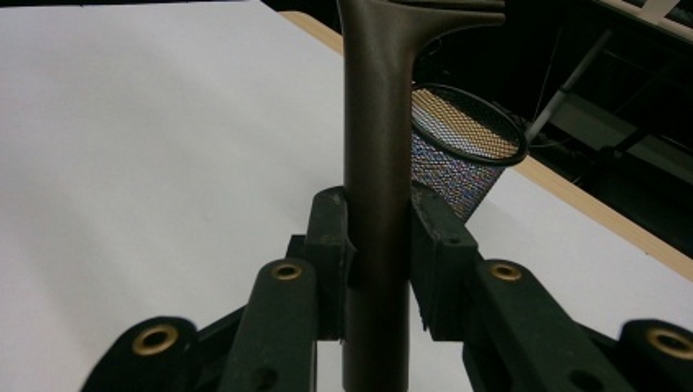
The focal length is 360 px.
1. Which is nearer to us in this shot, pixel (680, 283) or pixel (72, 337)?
pixel (72, 337)
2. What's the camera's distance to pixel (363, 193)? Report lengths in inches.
3.1
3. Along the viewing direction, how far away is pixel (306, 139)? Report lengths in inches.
13.1
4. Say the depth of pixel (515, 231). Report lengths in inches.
12.5
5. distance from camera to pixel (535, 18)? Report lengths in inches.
58.1
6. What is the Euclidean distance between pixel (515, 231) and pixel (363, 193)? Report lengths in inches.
11.1
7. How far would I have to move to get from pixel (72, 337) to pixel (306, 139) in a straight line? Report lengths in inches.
8.8
